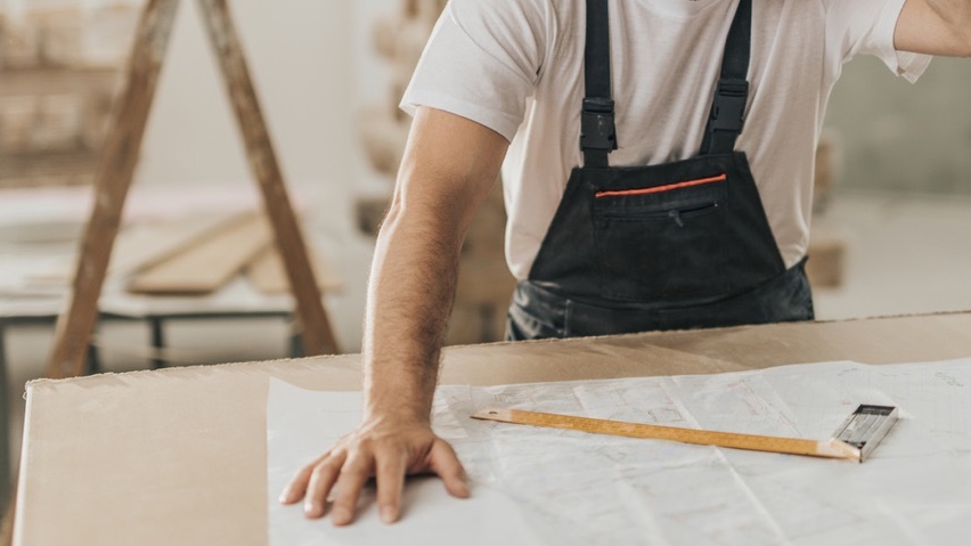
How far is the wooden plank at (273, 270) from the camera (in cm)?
362.1
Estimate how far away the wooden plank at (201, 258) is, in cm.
361.7
